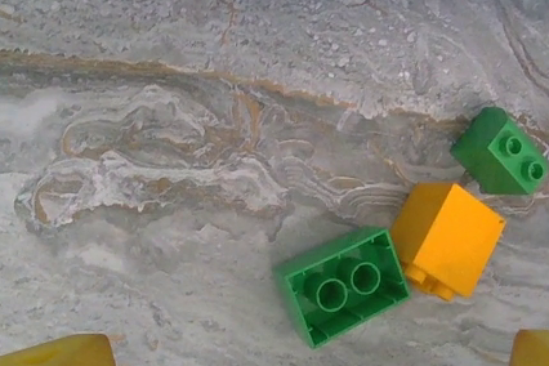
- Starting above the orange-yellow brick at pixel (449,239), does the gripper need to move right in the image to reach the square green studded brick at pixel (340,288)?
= no
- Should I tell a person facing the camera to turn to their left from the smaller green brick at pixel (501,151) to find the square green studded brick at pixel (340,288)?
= no
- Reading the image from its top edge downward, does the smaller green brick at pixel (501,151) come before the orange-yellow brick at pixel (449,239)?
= yes
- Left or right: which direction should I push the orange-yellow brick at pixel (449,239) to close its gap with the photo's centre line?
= left
